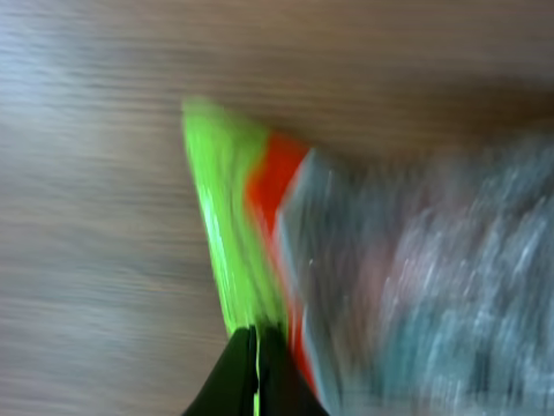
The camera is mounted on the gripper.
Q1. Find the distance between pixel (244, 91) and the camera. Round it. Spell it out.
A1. ten centimetres

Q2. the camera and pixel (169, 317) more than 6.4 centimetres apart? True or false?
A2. true

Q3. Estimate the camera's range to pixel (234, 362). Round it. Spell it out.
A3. seven centimetres

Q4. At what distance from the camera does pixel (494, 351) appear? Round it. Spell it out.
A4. eleven centimetres

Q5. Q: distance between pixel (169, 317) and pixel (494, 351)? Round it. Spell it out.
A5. ten centimetres

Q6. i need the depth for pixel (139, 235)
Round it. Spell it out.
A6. eleven centimetres

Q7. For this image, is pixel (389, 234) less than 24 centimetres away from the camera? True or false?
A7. true

